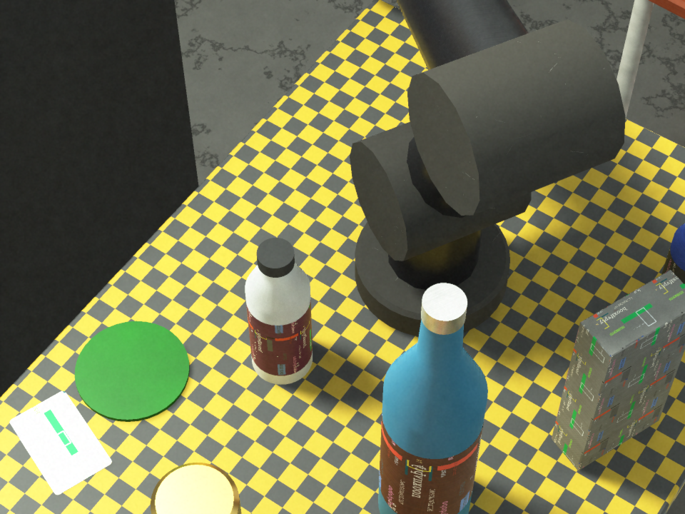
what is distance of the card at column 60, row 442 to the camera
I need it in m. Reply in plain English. The card at column 60, row 442 sits about 1.24 m away.
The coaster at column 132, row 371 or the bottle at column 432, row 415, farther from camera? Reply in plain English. That would be the coaster.
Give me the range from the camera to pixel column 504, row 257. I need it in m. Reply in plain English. 1.31 m, roughly.
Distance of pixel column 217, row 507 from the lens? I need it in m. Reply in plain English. I'd estimate 1.07 m.
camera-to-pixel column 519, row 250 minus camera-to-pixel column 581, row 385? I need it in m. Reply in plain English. Pixel column 519, row 250 is 0.22 m farther back.
